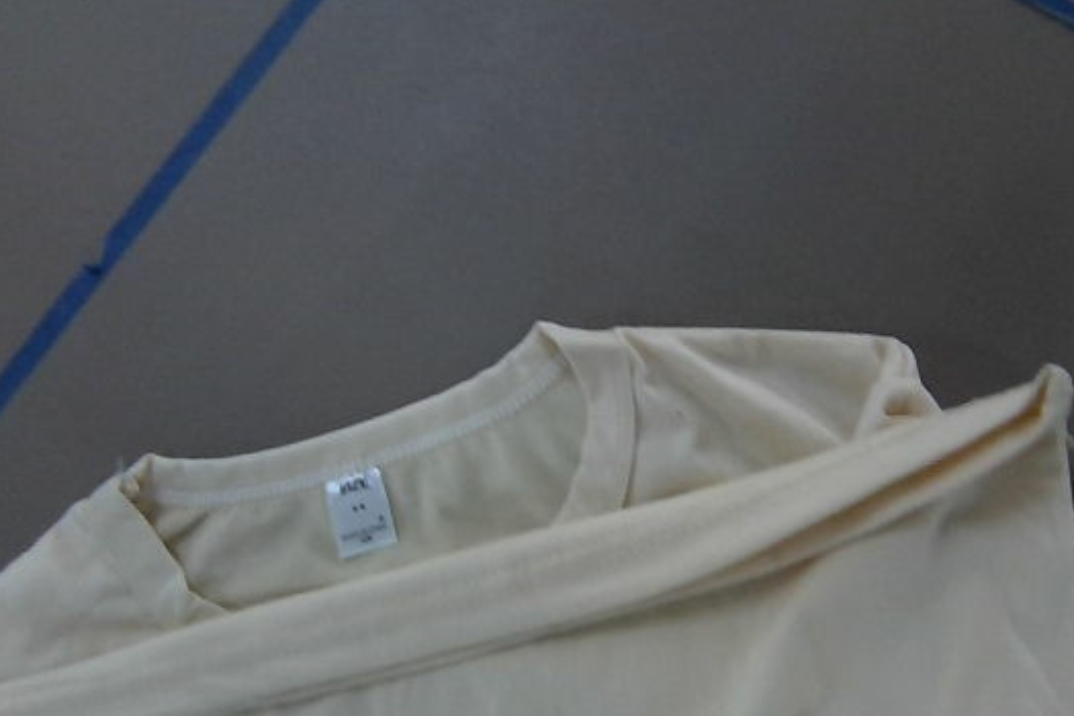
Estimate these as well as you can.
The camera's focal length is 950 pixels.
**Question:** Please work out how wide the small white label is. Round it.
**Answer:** 0.02 m

